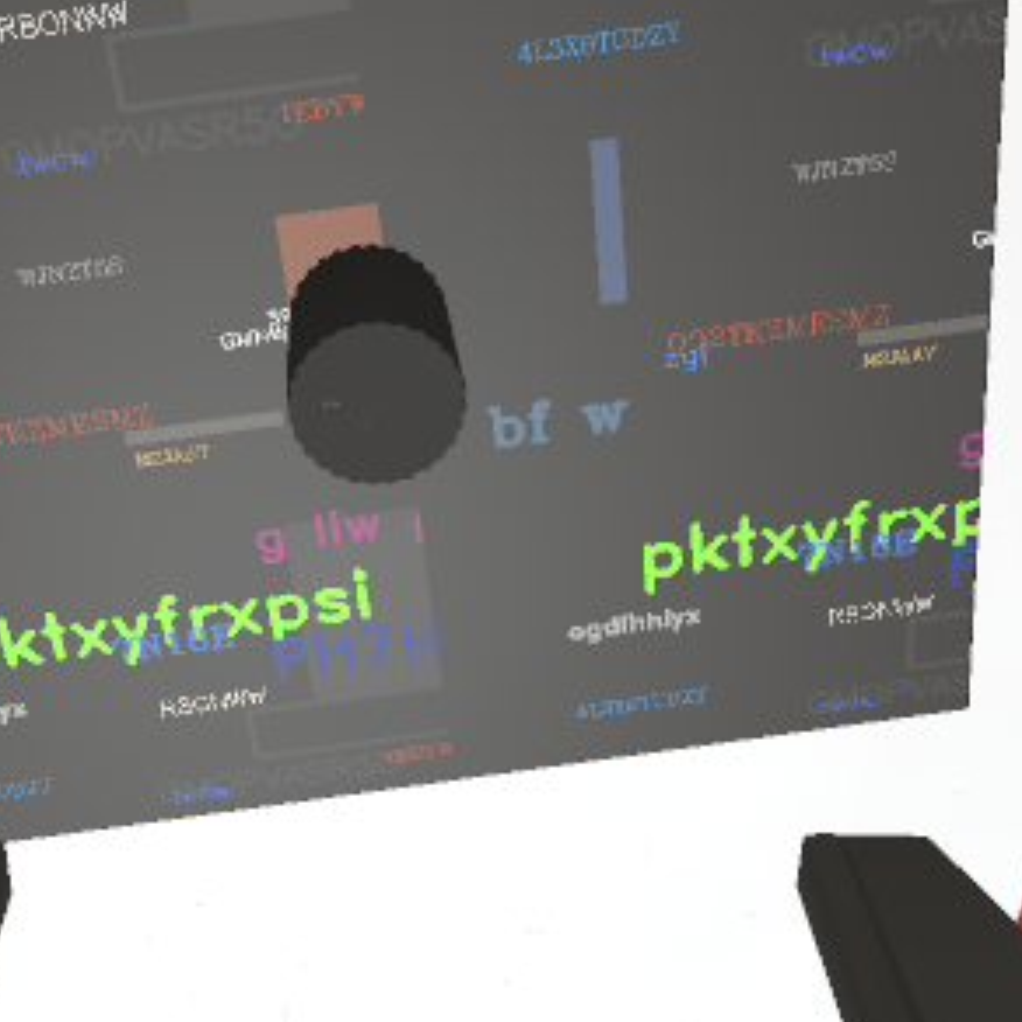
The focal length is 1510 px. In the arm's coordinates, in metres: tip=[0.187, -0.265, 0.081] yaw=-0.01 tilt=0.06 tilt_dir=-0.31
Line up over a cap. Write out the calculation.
Cap: pixel (372, 365)
Going straight down, the gripper lands at: (351, 241)
Offset right in the picture ≈ 0.002 m
Offset up in the picture ≈ -0.007 m
Picture right, in the arm's axes = (cos(yaw), sin(yaw)) = (cos(-0.01), sin(-0.01)) = (1.000, -0.010)
Picture up, in the arm's axes = (-sin(yaw), cos(yaw)) = (0.010, 1.000)
Move = offset right × picture right + offset up × picture up = 0.002 × (1.000, -0.010) + (-0.007) × (0.010, 1.000) = (0.002, -0.007) m
New position = tip + move = (0.187, -0.265) + (0.002, -0.007) = (0.189, -0.272) m
Distance to move = √(0.002² + (-0.007)²) = 0.007 m
Lined up before the move (within 0.02 m)? 0.007 < 0.02, so yes
